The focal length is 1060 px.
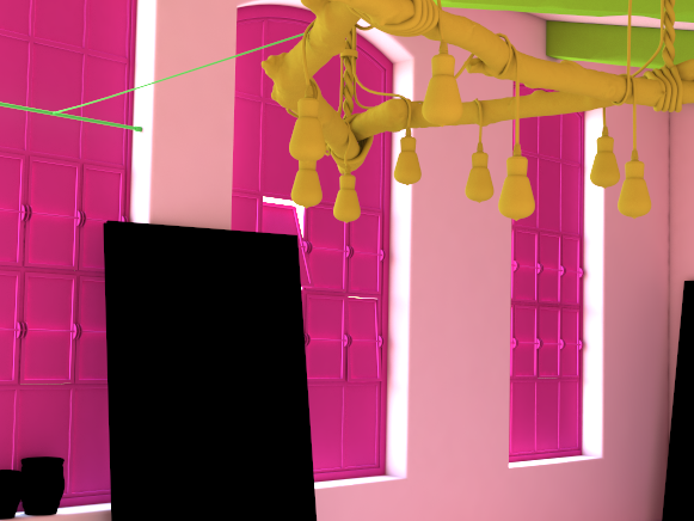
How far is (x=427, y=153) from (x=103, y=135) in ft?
7.82

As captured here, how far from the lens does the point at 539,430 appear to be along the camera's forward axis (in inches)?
329

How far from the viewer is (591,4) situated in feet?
19.0

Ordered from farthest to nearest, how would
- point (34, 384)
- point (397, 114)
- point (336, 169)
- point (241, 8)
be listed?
point (336, 169) → point (241, 8) → point (34, 384) → point (397, 114)

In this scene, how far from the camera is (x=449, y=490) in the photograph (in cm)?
726

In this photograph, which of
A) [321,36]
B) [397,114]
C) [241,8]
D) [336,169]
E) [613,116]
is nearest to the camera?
[321,36]

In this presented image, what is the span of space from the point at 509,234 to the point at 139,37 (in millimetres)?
3226

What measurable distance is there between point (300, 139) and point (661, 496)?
7295mm

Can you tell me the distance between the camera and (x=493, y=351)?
765cm

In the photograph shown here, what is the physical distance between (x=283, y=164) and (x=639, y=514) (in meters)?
4.58

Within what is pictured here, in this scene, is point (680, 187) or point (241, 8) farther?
point (680, 187)

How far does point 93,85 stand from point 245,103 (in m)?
1.04

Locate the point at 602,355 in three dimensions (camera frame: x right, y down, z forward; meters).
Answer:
(2.09, 0.78, 8.64)

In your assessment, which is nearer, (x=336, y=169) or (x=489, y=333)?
(x=336, y=169)

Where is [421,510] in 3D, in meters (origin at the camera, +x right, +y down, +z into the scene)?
(0.50, 1.67, 7.05)

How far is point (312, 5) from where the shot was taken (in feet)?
8.97

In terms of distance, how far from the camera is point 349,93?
4.16 metres

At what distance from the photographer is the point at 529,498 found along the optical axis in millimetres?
7875

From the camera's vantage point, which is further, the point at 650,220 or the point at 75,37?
the point at 650,220

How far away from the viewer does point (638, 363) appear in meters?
8.99

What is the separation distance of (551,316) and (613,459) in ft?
4.32

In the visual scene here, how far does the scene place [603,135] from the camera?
3664 millimetres

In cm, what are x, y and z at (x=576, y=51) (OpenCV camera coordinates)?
(174, -158, 804)
